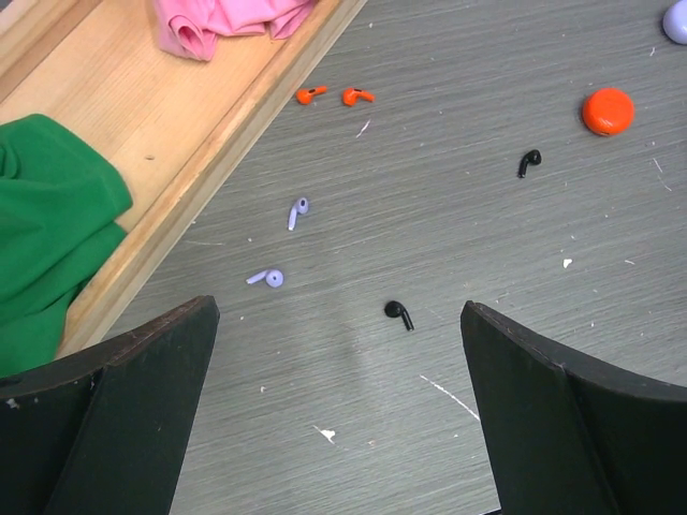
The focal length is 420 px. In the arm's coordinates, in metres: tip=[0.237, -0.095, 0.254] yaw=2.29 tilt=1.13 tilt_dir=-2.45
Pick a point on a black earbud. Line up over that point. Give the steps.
Black earbud: pixel (394, 310)
Spot straight below the gripper: (323, 342)
Offset right in the image: about 0.063 m
Offset up in the image: about 0.030 m
Image right, in the arm's axes = (cos(yaw), sin(yaw)) = (cos(2.29), sin(2.29)) = (-0.659, 0.752)
Image up, in the arm's axes = (-sin(yaw), cos(yaw)) = (-0.752, -0.659)
Move = offset right * image right + offset up * image up = 0.063 * (-0.659, 0.752) + 0.030 * (-0.752, -0.659) = (-0.064, 0.028) m
New position = tip + move = (0.237, -0.095) + (-0.064, 0.028) = (0.173, -0.067) m
Length of the move = sqrt((-0.064)^2 + 0.028^2) = 0.070 m
Lined up before moving (within 0.02 m)? 0.070 >= 0.02, so no
